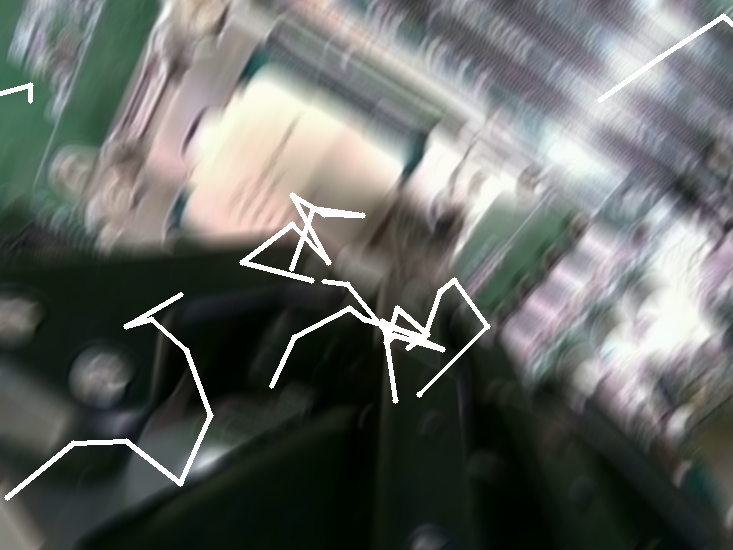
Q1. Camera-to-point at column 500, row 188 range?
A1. Close to 15.1 centimetres.

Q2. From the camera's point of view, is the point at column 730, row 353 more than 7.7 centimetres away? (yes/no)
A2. yes

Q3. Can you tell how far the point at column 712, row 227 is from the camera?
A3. I'd say 14.0 centimetres.

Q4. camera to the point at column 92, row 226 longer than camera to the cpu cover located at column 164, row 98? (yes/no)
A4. yes

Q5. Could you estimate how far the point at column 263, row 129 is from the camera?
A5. 14.1 centimetres from the camera.

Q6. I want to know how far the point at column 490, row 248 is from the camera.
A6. Close to 16.1 centimetres.

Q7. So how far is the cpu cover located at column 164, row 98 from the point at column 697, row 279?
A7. Just about 13.6 centimetres.

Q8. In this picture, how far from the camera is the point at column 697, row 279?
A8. 16.4 centimetres or so.

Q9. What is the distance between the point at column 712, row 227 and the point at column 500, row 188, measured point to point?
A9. The distance is about 4.6 centimetres.

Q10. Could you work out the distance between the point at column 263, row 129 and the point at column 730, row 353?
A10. Close to 13.7 centimetres.

